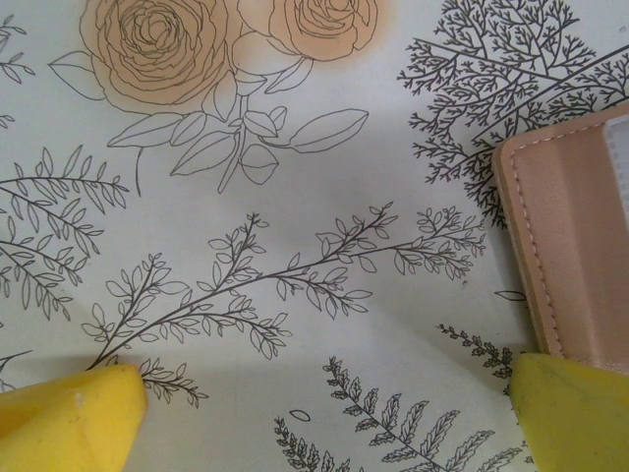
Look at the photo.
Operator: If I'm looking through this camera, how far away is the spot at pixel (121, 347)?
Robot: 3.7 in.
Operator: How far back from the lens is the spot at pixel (191, 321)?
Robot: 3.7 in.
Operator: The spot at pixel (254, 434) is how far from the camera?
Robot: 3.7 in.
Operator: i need the depth for the spot at pixel (559, 304)
Robot: 3.5 in.
Operator: Estimate how far from the lens the spot at pixel (339, 197) is.
Robot: 3.7 in.
Operator: what is distance of the spot at pixel (162, 117) to the camera
Robot: 3.7 in.
Operator: In three-dimensional space, how far apart are the spot at pixel (339, 197) and the spot at pixel (254, 434)?
Robot: 2.5 in.
Operator: Need depth of the spot at pixel (230, 221) from the camera.
Robot: 3.7 in.
